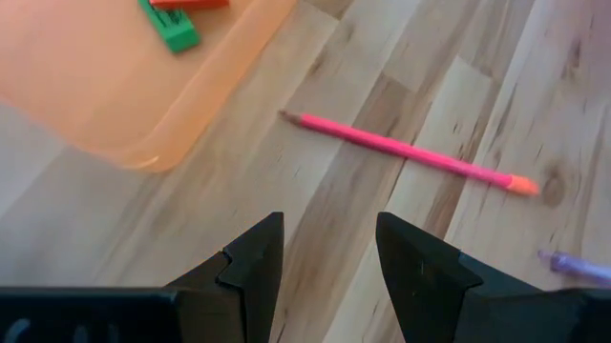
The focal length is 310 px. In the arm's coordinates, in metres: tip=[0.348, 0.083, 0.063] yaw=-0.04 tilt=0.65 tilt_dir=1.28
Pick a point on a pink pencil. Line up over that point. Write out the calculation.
Pink pencil: pixel (406, 151)
Going straight down, the gripper lands at: (301, 242)
Gap right in the picture ≈ 0.069 m
Gap up in the picture ≈ 0.059 m
Picture right, in the arm's axes = (cos(yaw), sin(yaw)) = (cos(-0.04), sin(-0.04)) = (0.999, -0.040)
Picture up, in the arm's axes = (-sin(yaw), cos(yaw)) = (0.040, 0.999)
Move = gap right * picture right + gap up * picture up = 0.069 * (0.999, -0.040) + 0.059 * (0.040, 0.999) = (0.071, 0.056) m
Goal = tip + move = (0.348, 0.083) + (0.071, 0.056) = (0.419, 0.139) m
Distance to move = sqrt(0.071^2 + 0.056^2) = 0.090 m
Already lined up (within 0.02 m)? 0.090 >= 0.02, so no
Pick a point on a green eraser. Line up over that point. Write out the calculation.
Green eraser: pixel (172, 28)
Going straight down, the gripper lands at: (301, 242)
Gap right in the picture ≈ -0.083 m
Gap up in the picture ≈ 0.127 m
Picture right, in the arm's axes = (cos(yaw), sin(yaw)) = (cos(-0.04), sin(-0.04)) = (0.999, -0.040)
Picture up, in the arm's axes = (-sin(yaw), cos(yaw)) = (0.040, 0.999)
Move = gap right * picture right + gap up * picture up = -0.083 * (0.999, -0.040) + 0.127 * (0.040, 0.999) = (-0.078, 0.130) m
Goal = tip + move = (0.348, 0.083) + (-0.078, 0.130) = (0.270, 0.213) m
Distance to move = sqrt((-0.078)^2 + 0.130^2) = 0.152 m
Already lined up (within 0.02 m)? 0.152 >= 0.02, so no
